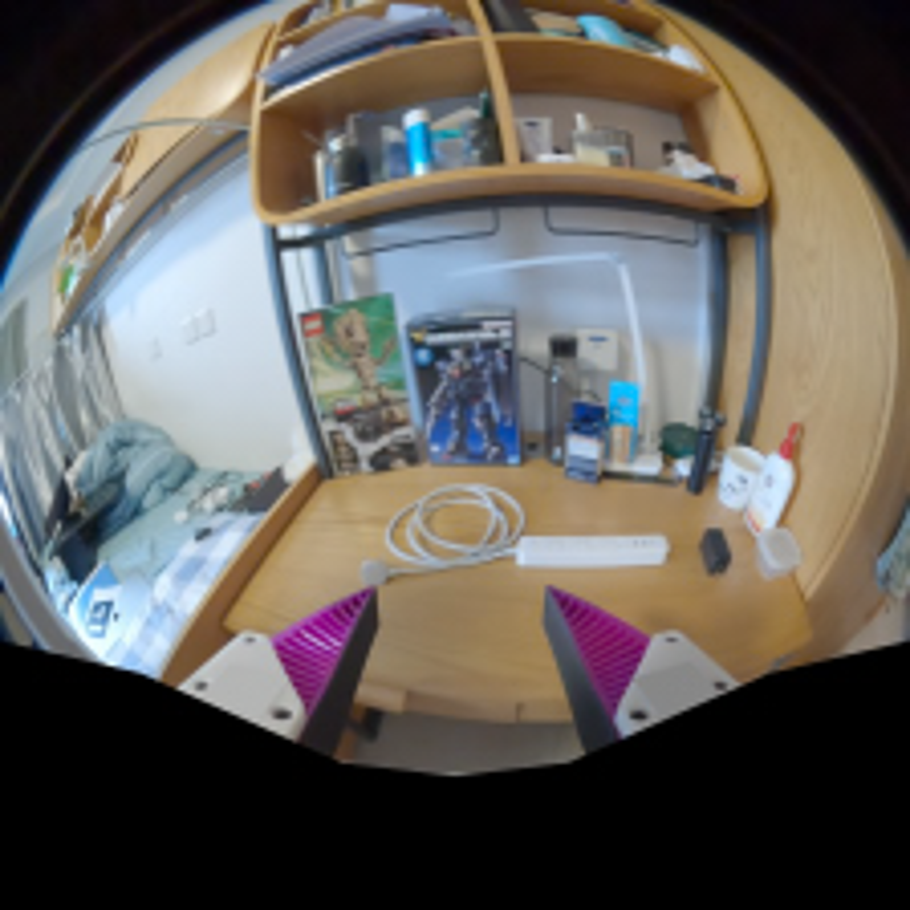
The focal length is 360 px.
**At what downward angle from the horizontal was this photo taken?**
31°

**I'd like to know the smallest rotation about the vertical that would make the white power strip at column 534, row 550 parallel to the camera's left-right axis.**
11°

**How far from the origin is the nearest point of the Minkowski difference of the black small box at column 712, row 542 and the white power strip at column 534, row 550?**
57 mm

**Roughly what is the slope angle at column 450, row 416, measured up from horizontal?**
89°

